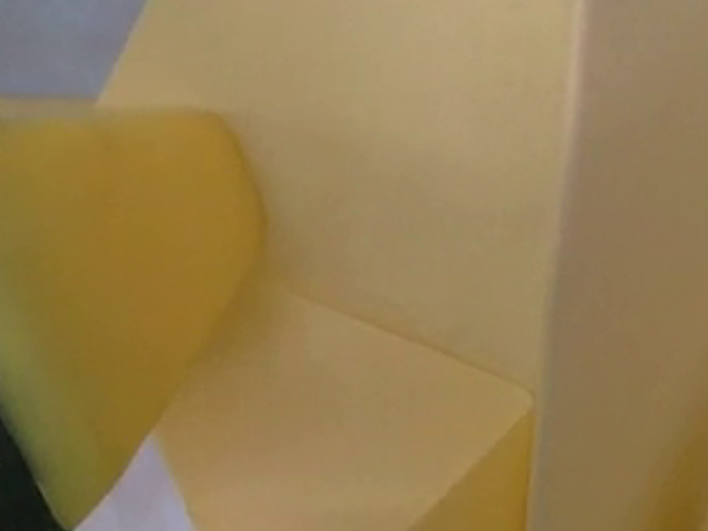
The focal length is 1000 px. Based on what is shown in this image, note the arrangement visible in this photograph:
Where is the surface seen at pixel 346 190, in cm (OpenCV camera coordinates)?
(-0.1, -0.9, 11.9)

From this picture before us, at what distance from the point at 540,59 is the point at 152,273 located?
4.6cm

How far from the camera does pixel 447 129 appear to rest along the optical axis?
0.11 m

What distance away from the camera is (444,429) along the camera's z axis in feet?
0.37

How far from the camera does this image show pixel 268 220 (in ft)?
0.41

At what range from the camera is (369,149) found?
0.384 ft

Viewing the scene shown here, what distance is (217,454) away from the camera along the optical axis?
130mm

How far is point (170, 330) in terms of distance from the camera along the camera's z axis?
3.79 inches

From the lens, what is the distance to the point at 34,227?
8.0 centimetres

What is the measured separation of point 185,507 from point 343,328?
0.03 meters

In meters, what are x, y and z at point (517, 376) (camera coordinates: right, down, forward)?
(0.019, 0.013, 0.111)

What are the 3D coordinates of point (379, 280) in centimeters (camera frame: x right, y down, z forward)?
(0.3, 0.2, 11.8)

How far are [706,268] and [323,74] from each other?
5.0 centimetres

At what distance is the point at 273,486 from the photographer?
126 millimetres

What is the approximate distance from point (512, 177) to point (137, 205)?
4.0 cm

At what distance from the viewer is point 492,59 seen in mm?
109

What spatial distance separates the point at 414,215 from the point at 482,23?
2.3 cm
